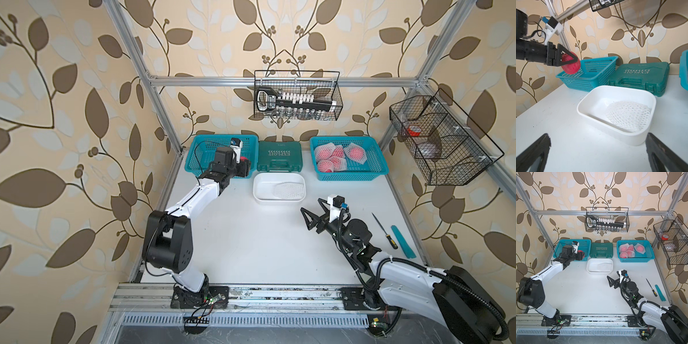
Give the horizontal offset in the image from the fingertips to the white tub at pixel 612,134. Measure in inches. right: 1.8
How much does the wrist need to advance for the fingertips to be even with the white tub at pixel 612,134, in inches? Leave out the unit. 4.7
